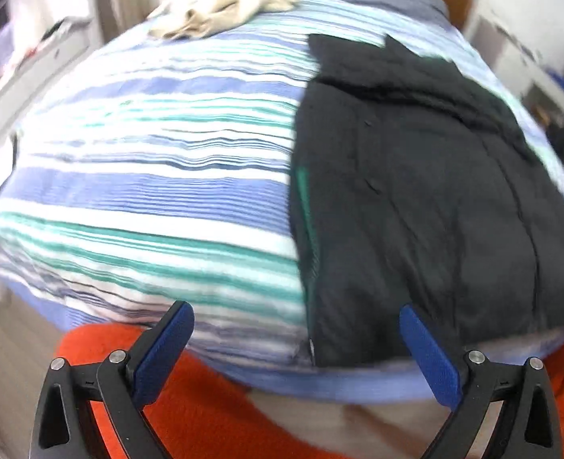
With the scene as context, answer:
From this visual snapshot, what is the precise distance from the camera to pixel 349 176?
0.588 feet

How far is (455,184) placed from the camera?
179mm

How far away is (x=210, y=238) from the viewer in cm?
17.8

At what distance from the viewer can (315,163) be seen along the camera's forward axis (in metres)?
0.19

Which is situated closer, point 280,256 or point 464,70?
point 280,256

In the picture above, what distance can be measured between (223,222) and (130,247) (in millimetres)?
84

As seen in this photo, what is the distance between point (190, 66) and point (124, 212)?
0.948 feet

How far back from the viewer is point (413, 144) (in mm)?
214

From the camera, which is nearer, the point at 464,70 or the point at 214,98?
the point at 214,98

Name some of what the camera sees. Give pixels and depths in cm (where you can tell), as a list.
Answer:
- cream cloth (221, 3)
- orange rug (233, 421)
- striped bedsheet (144, 191): 19.7 cm
- black jacket (437, 191): 17.5 cm

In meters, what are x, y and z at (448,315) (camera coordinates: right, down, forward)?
(0.114, 0.059, 0.135)

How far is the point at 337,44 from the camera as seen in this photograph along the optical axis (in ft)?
0.97

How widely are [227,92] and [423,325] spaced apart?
331 mm

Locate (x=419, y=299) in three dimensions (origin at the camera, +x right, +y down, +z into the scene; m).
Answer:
(0.085, 0.043, 0.133)

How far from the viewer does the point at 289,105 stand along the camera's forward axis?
271 mm

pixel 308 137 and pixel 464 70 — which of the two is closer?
pixel 308 137

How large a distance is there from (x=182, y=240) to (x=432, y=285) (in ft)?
0.59

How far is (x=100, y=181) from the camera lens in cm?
19.9
